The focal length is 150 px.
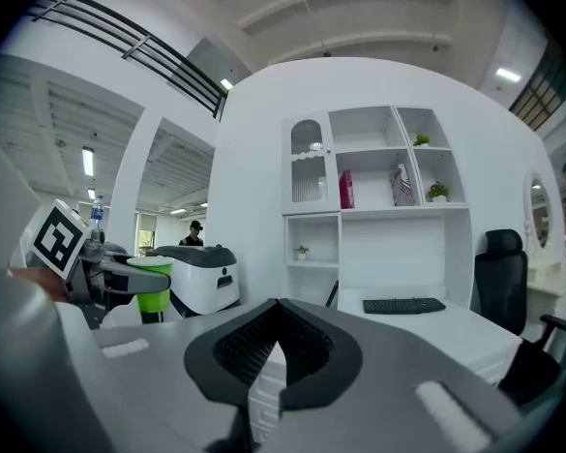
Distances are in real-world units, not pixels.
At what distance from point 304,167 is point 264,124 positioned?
2.892 ft

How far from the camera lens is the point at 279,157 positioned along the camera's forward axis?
1135mm

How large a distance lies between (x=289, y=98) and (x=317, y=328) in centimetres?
166.1

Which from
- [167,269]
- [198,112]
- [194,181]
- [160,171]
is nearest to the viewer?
[167,269]

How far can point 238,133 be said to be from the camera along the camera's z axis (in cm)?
140.6

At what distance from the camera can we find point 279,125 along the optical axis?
116.2cm

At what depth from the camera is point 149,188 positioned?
2.963 meters

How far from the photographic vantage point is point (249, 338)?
0.072m

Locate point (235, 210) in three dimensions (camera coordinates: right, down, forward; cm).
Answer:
(-43.2, -14.7, 129.5)

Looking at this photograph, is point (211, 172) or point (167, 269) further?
point (211, 172)

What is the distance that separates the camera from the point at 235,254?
1.243 m

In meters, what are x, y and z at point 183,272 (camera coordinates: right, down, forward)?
(-0.571, 0.261, 0.720)

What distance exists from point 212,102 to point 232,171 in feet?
5.725

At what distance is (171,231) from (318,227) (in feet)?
22.197

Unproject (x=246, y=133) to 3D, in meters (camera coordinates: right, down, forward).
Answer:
(-0.376, -0.963, 1.342)

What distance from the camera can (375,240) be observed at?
2.619ft

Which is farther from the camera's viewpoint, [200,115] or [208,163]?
[208,163]

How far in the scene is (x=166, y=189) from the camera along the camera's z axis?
124.18 inches

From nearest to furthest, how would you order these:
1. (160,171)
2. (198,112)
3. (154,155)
(198,112)
(154,155)
(160,171)

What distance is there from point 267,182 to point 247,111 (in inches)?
38.90

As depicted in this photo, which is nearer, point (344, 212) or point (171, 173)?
point (344, 212)

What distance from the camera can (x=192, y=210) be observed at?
469.7cm

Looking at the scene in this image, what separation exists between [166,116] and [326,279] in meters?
2.092
